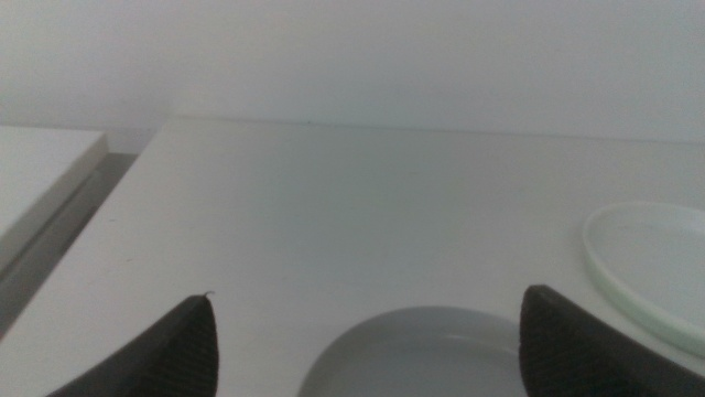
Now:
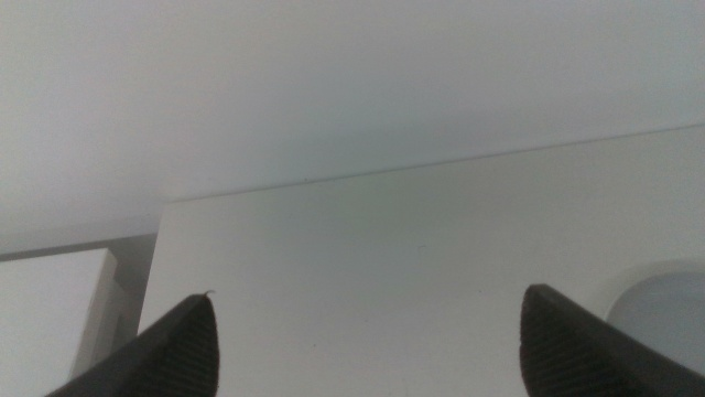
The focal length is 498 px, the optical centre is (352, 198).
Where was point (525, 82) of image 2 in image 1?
[522, 51]
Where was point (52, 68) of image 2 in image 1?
out of view
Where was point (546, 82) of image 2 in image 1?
[540, 55]
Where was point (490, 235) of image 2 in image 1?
[476, 170]
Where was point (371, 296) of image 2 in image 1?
[354, 191]
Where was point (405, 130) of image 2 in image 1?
[408, 80]
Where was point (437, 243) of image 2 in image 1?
[425, 168]
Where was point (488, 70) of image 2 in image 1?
[490, 29]
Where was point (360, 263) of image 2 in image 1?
[347, 170]
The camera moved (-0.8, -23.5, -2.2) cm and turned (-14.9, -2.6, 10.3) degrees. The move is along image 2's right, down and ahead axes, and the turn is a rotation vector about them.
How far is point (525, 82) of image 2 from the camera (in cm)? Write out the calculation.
In image 1: (522, 51)
Lens distortion: small
With the camera's turn undone = (522, 51) rotated by (14.9, 2.6, -10.3) degrees = (526, -145)
Parallax in y = -145 - 82 = -227 px
Pixels from centre = -145 - 198 = -343 px
Depth = (focal length * move down - pixels from centre * move ahead) / parallax = (498 * (-23.5) - (-343) * (-2.2)) / (-227) = (-11703 - 754.6) / (-227) = -12457.6 / (-227) = 54.9 cm
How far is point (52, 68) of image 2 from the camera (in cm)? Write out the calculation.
In image 1: out of view, so can't triangulate
Depth ≈ 48.6 cm
